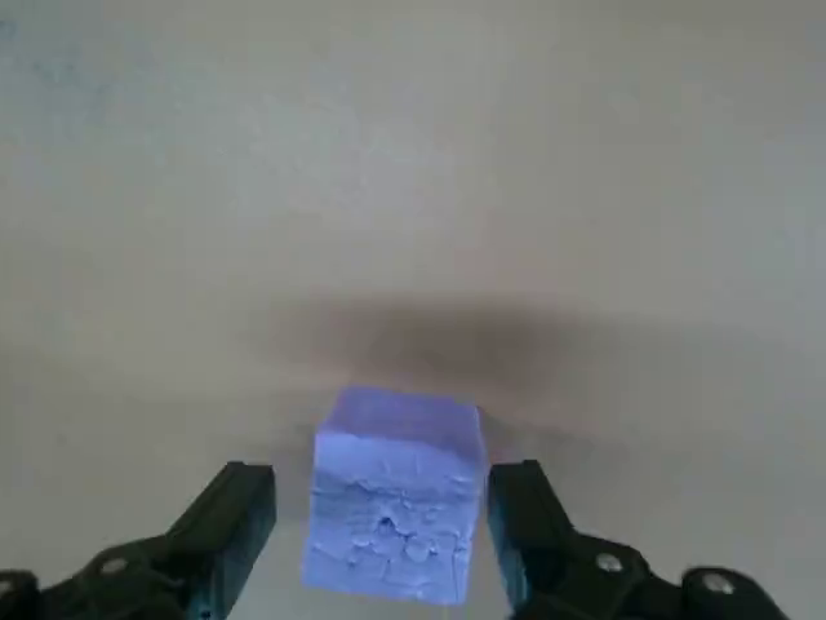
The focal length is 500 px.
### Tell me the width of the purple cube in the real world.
about 5.7 cm

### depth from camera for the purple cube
about 17.0 cm

